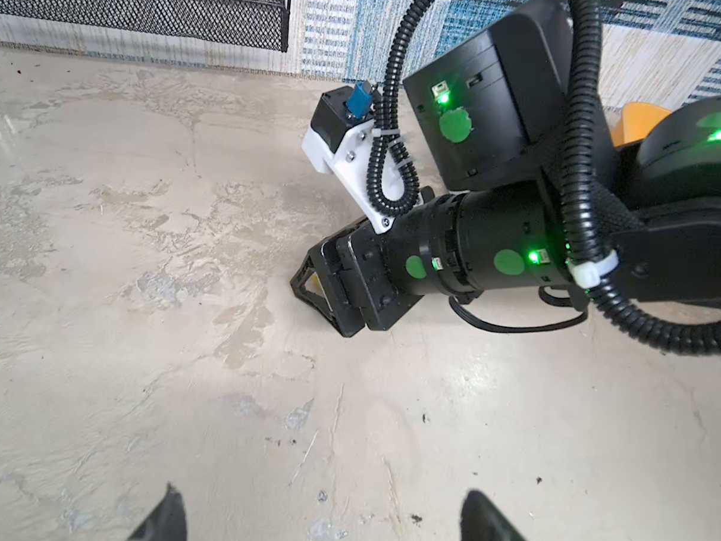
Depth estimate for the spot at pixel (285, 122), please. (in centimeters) about 49.8 centimeters
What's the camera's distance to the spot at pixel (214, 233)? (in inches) about 14.5 inches
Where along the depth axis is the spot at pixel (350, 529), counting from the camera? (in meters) about 0.251 meters
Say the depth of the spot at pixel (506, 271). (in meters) about 0.216 meters
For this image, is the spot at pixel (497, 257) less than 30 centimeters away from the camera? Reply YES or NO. YES
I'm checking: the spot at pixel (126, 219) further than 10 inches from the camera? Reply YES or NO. YES
